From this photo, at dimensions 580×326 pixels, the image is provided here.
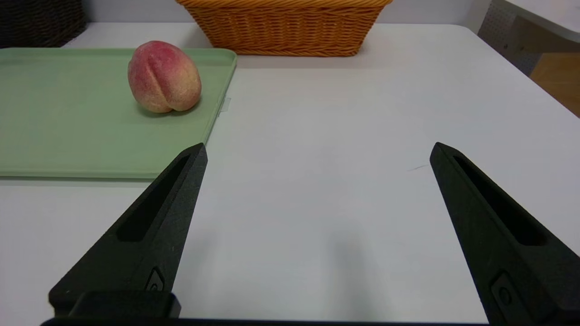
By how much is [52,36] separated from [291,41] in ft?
1.295

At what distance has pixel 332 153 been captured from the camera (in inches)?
11.20

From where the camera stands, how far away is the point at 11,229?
220 millimetres

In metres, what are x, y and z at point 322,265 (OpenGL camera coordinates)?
(0.020, -0.068, -0.199)

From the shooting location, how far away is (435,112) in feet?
1.109

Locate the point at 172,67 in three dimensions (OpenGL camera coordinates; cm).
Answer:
(-11.9, 9.7, -29.1)

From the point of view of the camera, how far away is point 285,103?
0.352 m

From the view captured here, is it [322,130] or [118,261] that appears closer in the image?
[118,261]

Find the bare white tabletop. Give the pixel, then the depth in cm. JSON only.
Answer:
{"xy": [316, 190], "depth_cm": 24.9}

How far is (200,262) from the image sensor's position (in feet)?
0.658

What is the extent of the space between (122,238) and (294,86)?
0.334 meters

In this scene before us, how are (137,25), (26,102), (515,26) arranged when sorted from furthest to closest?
(515,26) > (137,25) > (26,102)

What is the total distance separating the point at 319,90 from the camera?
1.228 ft

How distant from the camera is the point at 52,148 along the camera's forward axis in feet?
0.943

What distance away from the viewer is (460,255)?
0.671ft

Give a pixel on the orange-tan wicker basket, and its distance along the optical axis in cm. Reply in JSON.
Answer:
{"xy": [290, 29], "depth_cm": 41.3}

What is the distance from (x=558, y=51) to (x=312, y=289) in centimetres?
93.3

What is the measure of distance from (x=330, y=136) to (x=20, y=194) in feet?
0.920

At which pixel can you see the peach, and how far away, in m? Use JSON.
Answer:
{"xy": [164, 76], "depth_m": 0.289}

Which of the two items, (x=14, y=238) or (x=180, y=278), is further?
(x=14, y=238)
